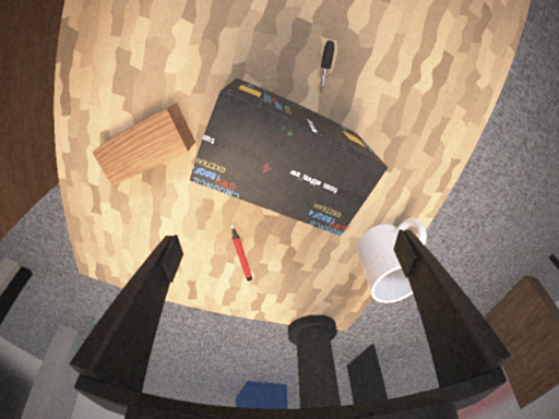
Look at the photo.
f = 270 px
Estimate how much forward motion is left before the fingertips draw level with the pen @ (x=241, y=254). approx. 6.1 in
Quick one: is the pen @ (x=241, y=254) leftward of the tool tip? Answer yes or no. yes
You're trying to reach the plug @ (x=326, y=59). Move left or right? right
